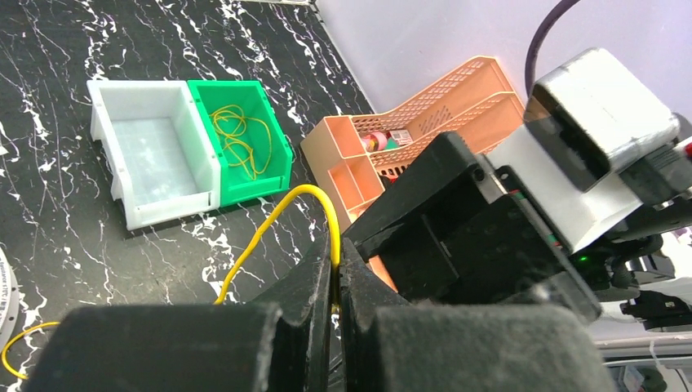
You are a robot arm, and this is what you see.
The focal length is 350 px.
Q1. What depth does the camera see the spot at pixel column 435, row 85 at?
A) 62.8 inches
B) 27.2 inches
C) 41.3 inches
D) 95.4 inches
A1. B

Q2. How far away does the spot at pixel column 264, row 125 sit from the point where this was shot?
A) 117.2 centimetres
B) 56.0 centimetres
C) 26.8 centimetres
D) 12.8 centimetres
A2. B

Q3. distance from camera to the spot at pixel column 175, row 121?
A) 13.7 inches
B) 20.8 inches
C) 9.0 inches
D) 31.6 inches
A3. B

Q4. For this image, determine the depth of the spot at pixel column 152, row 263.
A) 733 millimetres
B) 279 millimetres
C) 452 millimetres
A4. C

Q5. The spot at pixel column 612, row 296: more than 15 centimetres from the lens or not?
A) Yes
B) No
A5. A

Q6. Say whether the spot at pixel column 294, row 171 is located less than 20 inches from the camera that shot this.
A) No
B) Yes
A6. A

